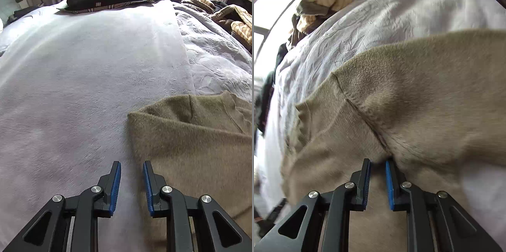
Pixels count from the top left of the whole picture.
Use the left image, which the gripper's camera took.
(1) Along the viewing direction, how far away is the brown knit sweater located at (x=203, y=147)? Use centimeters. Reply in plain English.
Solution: The range from the camera to the brown knit sweater located at (x=203, y=147) is 14.6 centimeters.
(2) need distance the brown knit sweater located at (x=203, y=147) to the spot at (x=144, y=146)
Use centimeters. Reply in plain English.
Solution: The spot at (x=144, y=146) lies at a distance from the brown knit sweater located at (x=203, y=147) of about 8.0 centimeters.
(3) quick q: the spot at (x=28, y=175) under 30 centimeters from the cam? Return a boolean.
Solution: True
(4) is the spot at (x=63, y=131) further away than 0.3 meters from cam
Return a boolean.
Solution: False
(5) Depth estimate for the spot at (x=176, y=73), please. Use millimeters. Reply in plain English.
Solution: The spot at (x=176, y=73) sits 204 millimeters from the camera.
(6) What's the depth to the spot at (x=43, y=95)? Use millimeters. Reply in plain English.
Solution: The distance from the camera to the spot at (x=43, y=95) is 175 millimeters.
